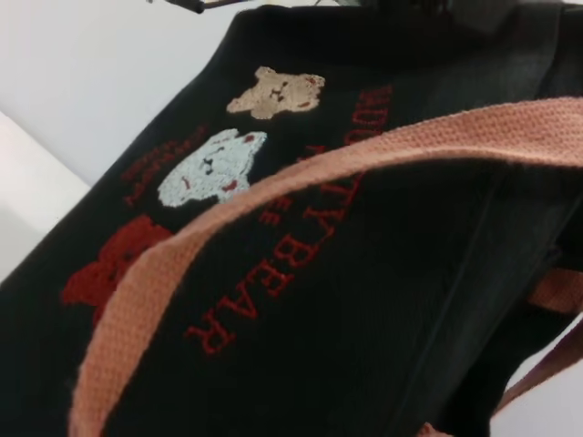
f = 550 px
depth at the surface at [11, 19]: 70 centimeters
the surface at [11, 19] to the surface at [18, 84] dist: 9 centimeters
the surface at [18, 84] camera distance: 74 centimeters
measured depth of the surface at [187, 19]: 80 centimeters
